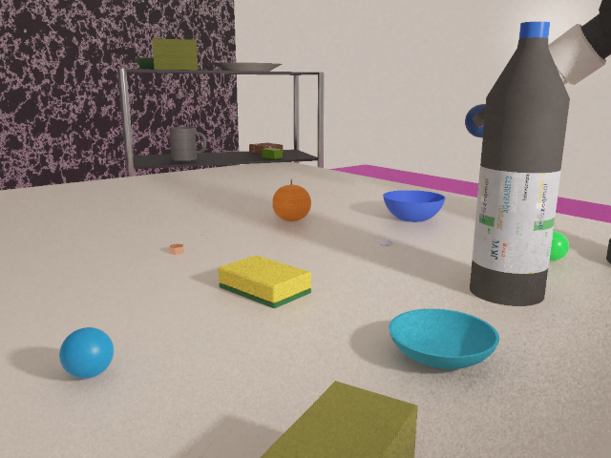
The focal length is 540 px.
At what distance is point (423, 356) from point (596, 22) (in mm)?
597

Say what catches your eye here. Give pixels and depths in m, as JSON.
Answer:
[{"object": "ball", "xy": [86, 352], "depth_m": 0.447}, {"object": "bowl", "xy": [443, 338], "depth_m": 0.523}, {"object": "bottle", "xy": [519, 175], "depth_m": 0.570}, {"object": "sponge", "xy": [264, 281], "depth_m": 0.614}]

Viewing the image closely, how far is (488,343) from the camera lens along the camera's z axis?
0.489 metres

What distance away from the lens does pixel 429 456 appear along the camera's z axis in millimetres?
365

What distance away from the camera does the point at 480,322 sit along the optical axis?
0.512m

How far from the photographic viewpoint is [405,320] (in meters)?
0.528

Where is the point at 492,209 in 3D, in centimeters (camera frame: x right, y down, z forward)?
(21.1, -2.2, 59.7)

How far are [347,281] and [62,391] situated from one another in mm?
356

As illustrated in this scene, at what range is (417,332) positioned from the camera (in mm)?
527

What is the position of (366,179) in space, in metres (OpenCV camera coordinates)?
(0.159, -0.128, 1.396)

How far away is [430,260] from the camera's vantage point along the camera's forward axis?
76.4 centimetres

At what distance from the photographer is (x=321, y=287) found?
66.6 centimetres

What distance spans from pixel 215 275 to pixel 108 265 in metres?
0.157

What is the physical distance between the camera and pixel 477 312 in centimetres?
59.2

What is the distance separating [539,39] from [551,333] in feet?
1.013
